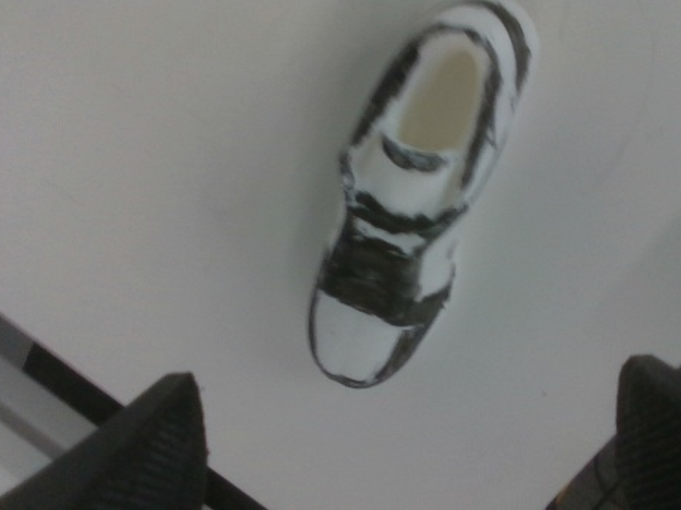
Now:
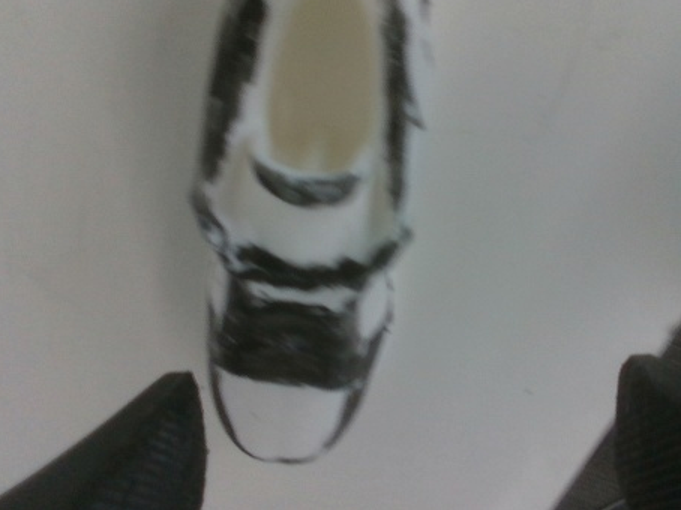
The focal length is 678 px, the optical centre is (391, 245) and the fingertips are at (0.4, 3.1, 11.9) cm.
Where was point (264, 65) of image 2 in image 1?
[407, 90]
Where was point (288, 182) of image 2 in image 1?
[399, 150]
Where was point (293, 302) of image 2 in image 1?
[381, 240]
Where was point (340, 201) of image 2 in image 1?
[427, 171]
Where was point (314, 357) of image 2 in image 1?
[384, 292]
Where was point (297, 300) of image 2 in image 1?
[384, 239]
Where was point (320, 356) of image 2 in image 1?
[388, 291]
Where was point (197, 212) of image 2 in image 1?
[340, 162]
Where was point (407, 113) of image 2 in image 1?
[487, 135]
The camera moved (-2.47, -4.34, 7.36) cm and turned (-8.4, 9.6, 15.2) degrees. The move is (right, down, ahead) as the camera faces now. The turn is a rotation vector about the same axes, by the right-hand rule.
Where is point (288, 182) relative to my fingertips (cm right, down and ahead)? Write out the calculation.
Match in image 1: (399, 150)
Lens distortion: small
With the camera's turn undone = (399, 150) rotated by (8.4, -9.6, -15.2) degrees = (244, 61)
Disparity in y = 61 - 182 = -121 px
Pixels from centre = 61 - 245 = -184 px
Depth = (focal length × move down - pixels from centre × move ahead) / disparity = (678 × (-4.34) - (-184) × 7.36) / (-121) = (-2942.52 - (-1354.24)) / (-121) = -1588.28 / (-121) = 13.1 cm
Right of the camera = (x - centre x) × depth / focal length = (288 - 391) × 13.1 / 678 = -2.0 cm
Down from the camera = (y - centre y) × depth / focal length = (182 - 245) × 13.1 / 678 = -1.2 cm
Offset = (right, down, depth) - fingertips = (-2.0, -1.2, 13.1) - (0.4, 3.1, 11.9) = (-2.4, -4.3, 1.2) cm
If I closed now, would that point be between the fingertips? no
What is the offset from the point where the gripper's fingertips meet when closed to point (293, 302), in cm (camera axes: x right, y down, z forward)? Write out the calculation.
Match in image 1: (381, 240)
Lens distortion: small
With the camera's turn undone = (381, 240) rotated by (8.4, -9.6, -15.2) degrees = (252, 158)
Disparity in y = 158 - 302 = -144 px
Pixels from centre = 158 - 245 = -87 px
Depth = (focal length × move down - pixels from centre × move ahead) / disparity = (678 × (-4.34) - (-87) × 7.36) / (-144) = (-2942.52 - (-640.32)) / (-144) = -2302.2 / (-144) = 16.0 cm
Right of the camera = (x - centre x) × depth / focal length = (293 - 391) × 16.0 / 678 = -2.3 cm
Down from the camera = (y - centre y) × depth / focal length = (302 - 245) × 16.0 / 678 = 1.3 cm
Offset = (right, down, depth) - fingertips = (-2.3, 1.3, 16.0) - (0.4, 3.1, 11.9) = (-2.7, -1.8, 4.1) cm
If I closed now, would that point be between the fingertips? no
